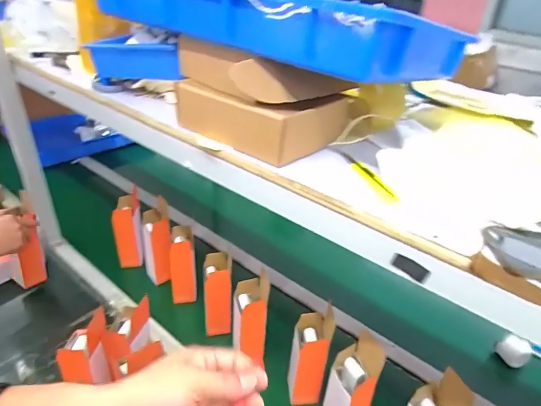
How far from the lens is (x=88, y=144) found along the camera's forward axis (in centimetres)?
178.9

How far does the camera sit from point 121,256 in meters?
1.129

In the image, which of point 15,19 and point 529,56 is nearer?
point 15,19

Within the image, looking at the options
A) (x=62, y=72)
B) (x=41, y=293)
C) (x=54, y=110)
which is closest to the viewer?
(x=62, y=72)

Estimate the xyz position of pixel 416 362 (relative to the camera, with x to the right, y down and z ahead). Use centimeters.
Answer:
(33.8, 36.9, 88.8)

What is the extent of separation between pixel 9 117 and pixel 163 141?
0.630 meters

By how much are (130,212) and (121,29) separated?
52.4 centimetres

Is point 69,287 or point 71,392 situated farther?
point 69,287

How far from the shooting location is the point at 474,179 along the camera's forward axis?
0.476 meters

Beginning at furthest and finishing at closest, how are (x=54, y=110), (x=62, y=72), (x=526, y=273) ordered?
(x=54, y=110) → (x=62, y=72) → (x=526, y=273)

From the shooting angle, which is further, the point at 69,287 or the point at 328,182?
the point at 69,287

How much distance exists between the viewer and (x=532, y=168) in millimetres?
445

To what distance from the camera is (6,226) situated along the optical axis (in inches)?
33.01

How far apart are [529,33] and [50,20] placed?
2.396m

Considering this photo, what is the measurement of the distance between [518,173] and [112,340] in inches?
27.42

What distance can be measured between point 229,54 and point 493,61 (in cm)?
210.7

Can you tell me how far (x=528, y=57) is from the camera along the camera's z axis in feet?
7.164

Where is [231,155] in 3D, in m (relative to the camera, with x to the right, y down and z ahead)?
(-0.055, -0.067, 0.543)

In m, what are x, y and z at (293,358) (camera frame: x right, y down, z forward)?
(0.047, 0.311, 0.768)

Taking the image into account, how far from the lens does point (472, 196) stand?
1.564ft

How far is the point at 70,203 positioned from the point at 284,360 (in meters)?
1.241

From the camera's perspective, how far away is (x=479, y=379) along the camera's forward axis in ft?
3.070

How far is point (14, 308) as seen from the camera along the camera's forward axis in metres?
0.978
